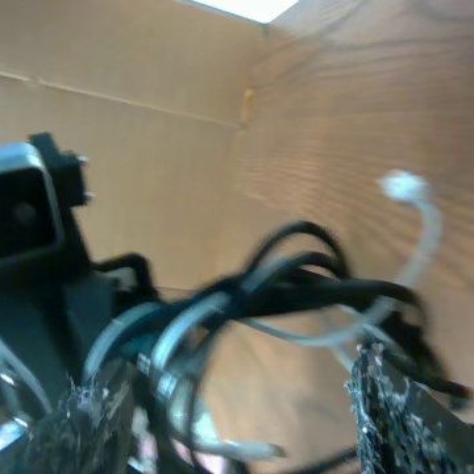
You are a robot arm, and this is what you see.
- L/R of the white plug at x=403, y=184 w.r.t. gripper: Right
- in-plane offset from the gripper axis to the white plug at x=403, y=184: 160 mm to the right / 53 mm down
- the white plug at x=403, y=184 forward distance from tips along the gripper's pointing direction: 316 mm
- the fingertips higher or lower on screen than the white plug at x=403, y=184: Lower
